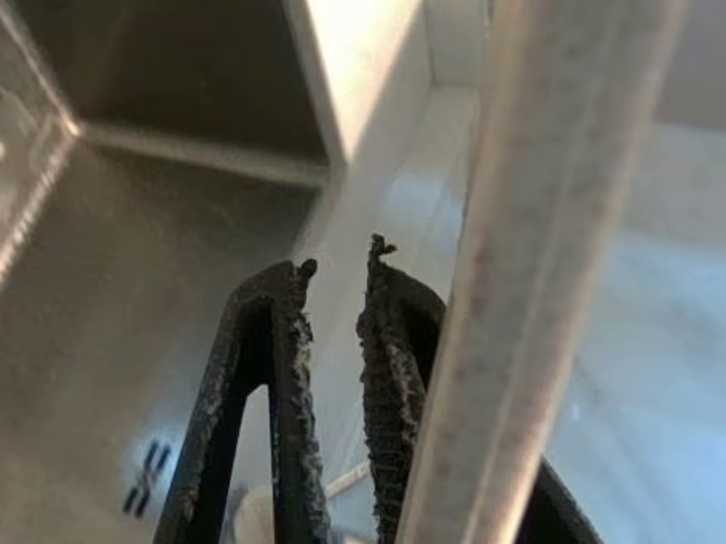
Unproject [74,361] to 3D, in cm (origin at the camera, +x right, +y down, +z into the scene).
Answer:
(-19.9, 6.1, 68.4)

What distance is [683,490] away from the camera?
70.2cm

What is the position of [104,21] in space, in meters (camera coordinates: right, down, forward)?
(-0.167, -0.159, 0.650)

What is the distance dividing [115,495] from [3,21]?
0.316 metres

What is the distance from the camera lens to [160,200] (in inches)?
28.95

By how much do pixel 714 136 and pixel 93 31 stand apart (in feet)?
1.561

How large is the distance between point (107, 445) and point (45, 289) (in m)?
0.125

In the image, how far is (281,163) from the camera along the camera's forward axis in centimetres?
74.1

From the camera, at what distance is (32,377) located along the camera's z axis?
68.0 cm

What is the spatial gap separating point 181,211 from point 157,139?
2.33 inches

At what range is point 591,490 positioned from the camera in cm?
70.9

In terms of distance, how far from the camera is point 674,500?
0.701 meters

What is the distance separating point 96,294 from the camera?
70.5 cm

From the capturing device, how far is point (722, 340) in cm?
75.1

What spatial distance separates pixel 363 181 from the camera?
2.551ft

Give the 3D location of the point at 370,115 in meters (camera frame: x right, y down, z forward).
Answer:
(0.001, -0.112, 0.756)
